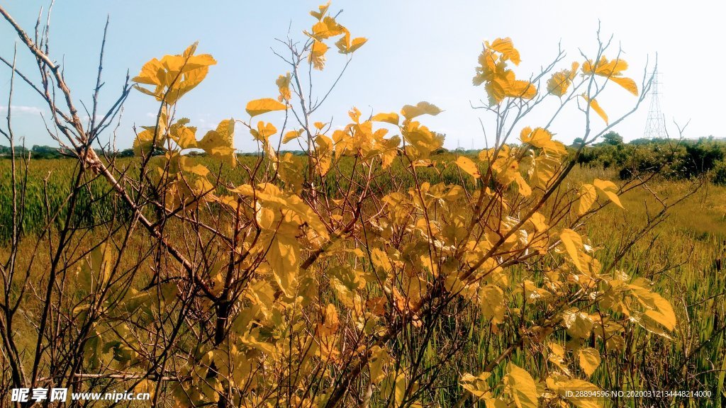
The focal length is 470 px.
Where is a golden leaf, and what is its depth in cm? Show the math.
Location: (220, 142)
Edges: (219, 158), (222, 120)
Span in the image = sqrt((222 - 219)^2 + (158 - 120)^2) = 38 px
True span ≈ 5.9 cm
Distance = focal length * true span / span in the image = 470 * 5.9 / 38 = 73.0 cm
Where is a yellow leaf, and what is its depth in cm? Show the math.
Location: (174, 74)
Edges: (137, 88), (213, 59)
Span in the image = sqrt((213 - 137)^2 + (88 - 59)^2) = 81 px
True span ≈ 11.8 cm
Distance = focal length * true span / span in the image = 470 * 11.8 / 81 = 68.5 cm
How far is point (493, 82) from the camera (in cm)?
79.6
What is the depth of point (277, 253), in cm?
65.1
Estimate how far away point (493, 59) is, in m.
0.796
